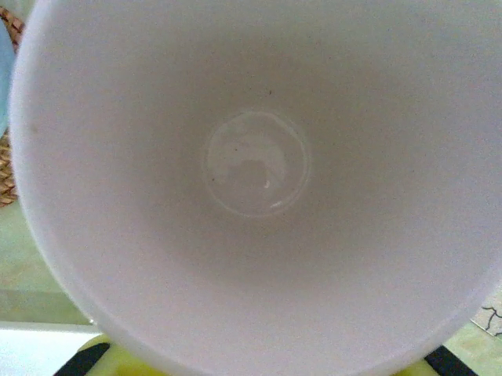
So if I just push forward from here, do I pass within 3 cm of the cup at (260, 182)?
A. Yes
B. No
A. Yes
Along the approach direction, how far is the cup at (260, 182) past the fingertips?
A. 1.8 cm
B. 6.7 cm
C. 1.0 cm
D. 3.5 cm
B. 6.7 cm
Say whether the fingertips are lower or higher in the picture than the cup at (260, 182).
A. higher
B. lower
B. lower
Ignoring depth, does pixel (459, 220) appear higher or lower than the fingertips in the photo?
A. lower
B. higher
B. higher
